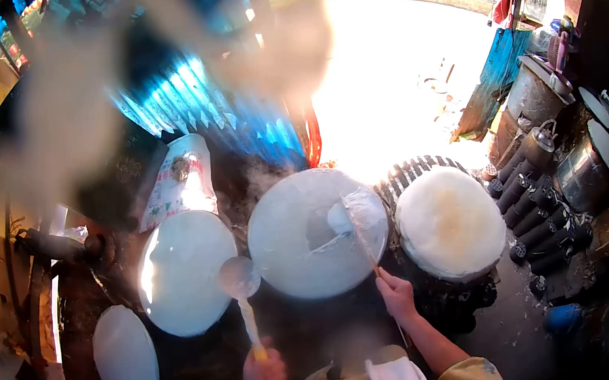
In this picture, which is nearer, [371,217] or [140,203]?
[371,217]

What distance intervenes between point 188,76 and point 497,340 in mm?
2055

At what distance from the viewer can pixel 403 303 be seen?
399 mm

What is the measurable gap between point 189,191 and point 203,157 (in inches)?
7.51

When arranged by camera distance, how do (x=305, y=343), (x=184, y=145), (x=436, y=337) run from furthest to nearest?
(x=184, y=145)
(x=305, y=343)
(x=436, y=337)

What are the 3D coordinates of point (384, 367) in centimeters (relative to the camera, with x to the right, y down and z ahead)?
(12.5, 27.4, 28.9)

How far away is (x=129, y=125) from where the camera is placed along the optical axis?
2.745 feet

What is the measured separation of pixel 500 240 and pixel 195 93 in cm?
122.3

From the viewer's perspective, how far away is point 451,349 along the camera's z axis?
1.004 ft

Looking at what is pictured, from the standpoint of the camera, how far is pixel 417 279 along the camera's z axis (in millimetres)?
625

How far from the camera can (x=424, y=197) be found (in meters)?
0.67

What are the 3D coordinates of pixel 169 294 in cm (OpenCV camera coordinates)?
(-36.9, 28.0, 54.9)

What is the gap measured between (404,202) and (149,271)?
79.5cm

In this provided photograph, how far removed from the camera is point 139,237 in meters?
0.80

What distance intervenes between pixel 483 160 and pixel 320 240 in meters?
1.44

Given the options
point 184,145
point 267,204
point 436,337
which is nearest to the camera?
point 436,337

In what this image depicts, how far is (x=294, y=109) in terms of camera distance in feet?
3.57

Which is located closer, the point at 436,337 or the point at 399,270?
the point at 436,337

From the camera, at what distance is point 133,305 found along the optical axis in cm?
70.2

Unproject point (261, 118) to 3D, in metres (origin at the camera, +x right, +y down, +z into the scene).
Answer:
(-0.197, -0.334, 1.094)

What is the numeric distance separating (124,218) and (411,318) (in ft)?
3.39

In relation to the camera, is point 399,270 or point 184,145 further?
point 184,145

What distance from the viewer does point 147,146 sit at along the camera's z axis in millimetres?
926
